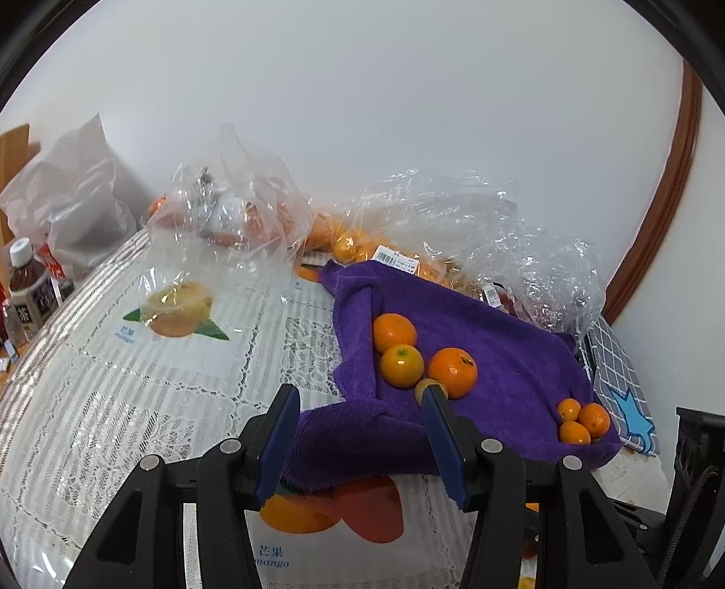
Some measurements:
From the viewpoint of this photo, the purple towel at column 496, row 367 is 29 centimetres away.
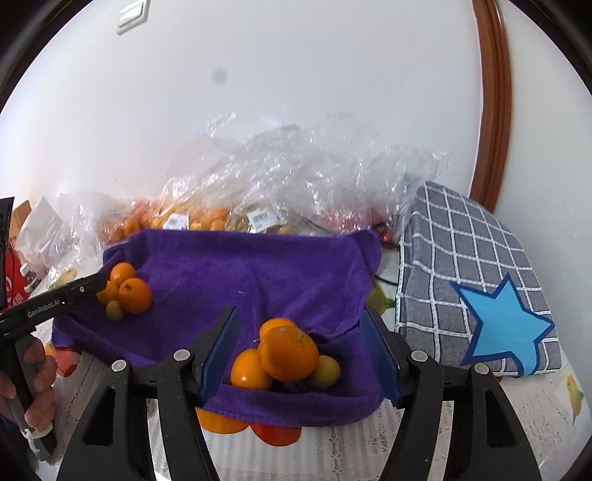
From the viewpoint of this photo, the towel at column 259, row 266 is 29 centimetres away.
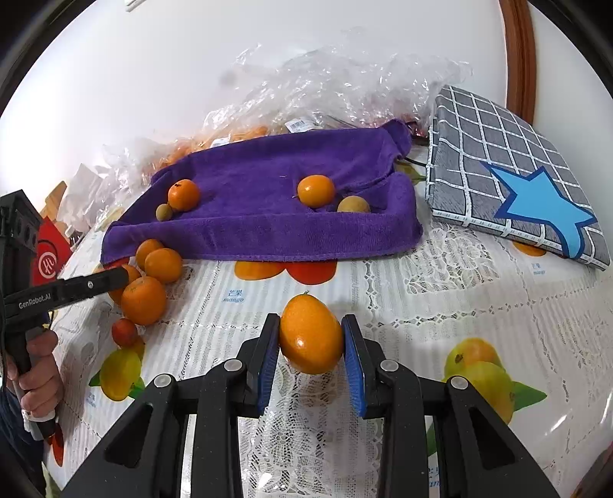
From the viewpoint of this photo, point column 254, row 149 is 32 centimetres away.
